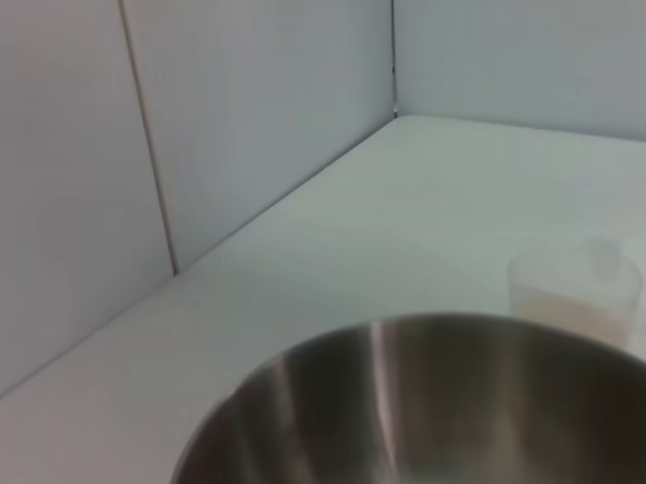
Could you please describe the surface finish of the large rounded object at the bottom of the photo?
It has a smooth, shiny metallic finish with lighter streaks of reflected light.
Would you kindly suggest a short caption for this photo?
Metal container and clear cup on white surface
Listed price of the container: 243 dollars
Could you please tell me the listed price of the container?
243 dollars
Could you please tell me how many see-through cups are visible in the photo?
There is one see-through cup.
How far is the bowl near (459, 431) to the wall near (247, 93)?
About 35.0 centimetres
